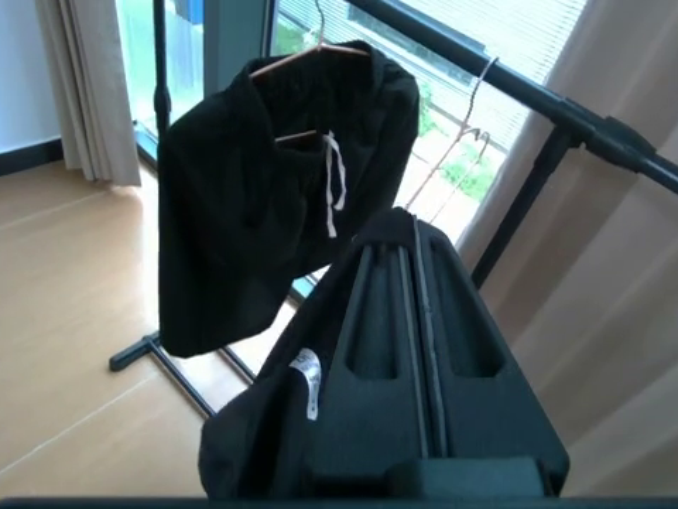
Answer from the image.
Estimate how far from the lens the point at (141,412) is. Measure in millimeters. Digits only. 1268
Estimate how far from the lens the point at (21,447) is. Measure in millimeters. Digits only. 1168
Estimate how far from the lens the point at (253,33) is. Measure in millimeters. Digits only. 1250
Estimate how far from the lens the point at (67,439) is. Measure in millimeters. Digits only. 1193
